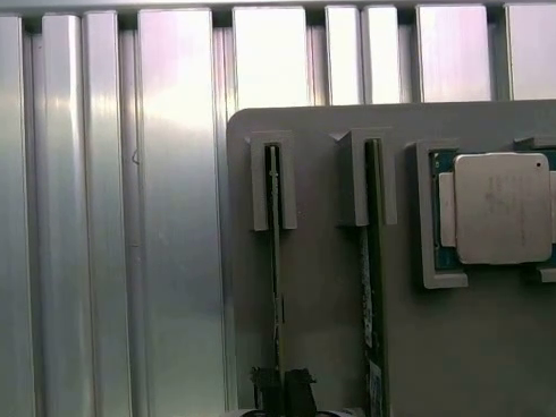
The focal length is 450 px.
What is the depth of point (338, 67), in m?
0.191
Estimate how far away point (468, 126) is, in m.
0.185
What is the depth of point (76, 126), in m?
0.186
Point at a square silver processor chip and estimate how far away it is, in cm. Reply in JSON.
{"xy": [502, 187], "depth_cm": 17.1}
